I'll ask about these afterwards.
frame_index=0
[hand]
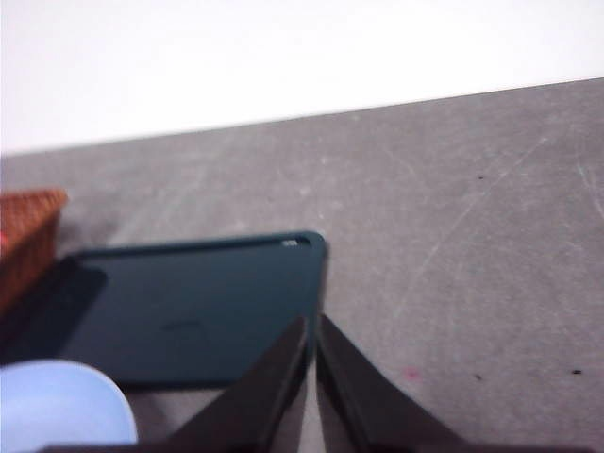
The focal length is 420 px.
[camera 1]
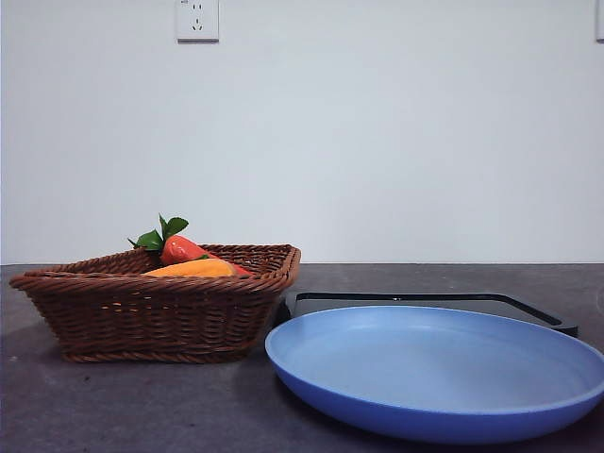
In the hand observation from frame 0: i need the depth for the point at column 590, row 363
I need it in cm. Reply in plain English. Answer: 24.5 cm.
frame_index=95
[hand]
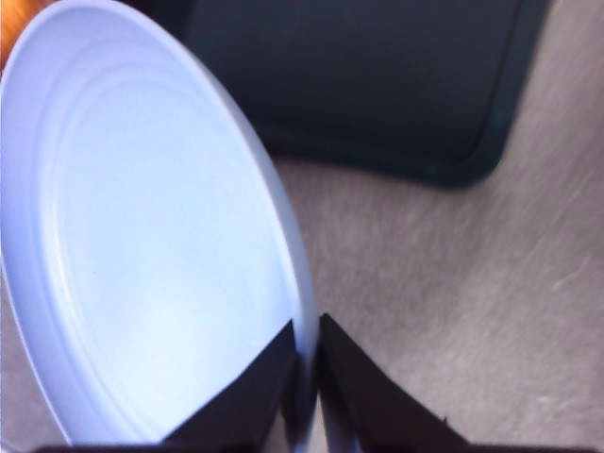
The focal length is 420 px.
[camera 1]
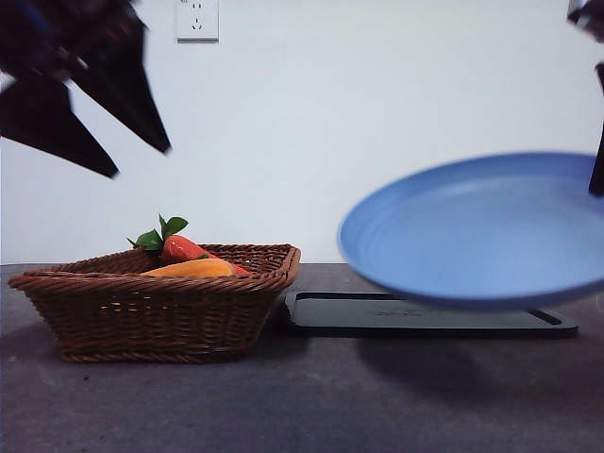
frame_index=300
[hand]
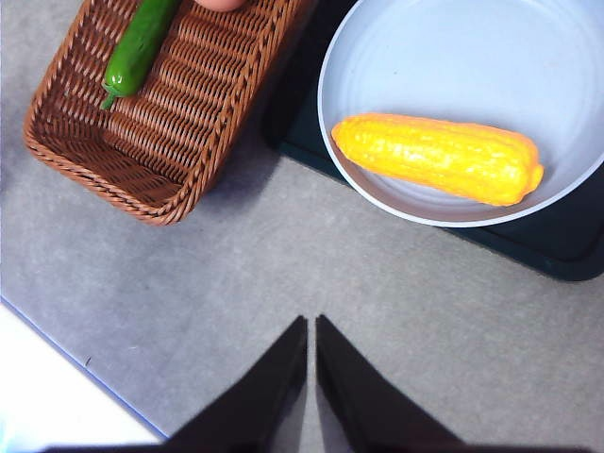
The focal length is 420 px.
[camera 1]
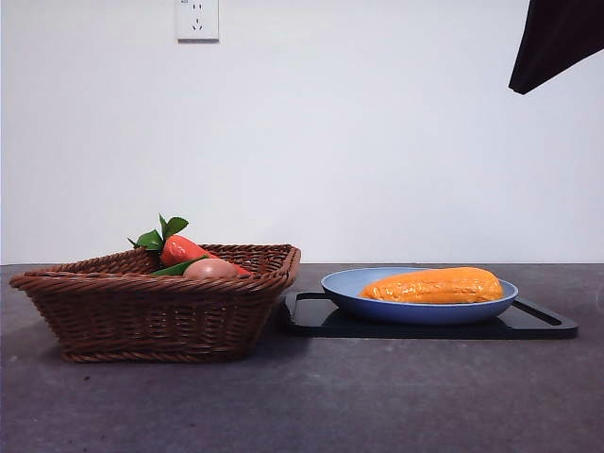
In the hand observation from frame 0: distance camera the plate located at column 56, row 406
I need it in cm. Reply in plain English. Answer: Roughly 28.0 cm.
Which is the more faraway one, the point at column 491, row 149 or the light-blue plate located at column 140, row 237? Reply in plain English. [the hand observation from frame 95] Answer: The point at column 491, row 149 is further.
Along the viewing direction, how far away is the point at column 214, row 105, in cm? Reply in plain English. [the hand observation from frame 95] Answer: Looks like 9.3 cm.
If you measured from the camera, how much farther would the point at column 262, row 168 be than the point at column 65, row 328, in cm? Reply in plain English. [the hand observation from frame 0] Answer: Depth difference is 22.6 cm.
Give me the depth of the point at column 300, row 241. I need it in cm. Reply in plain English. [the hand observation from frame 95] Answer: That's 9.3 cm.
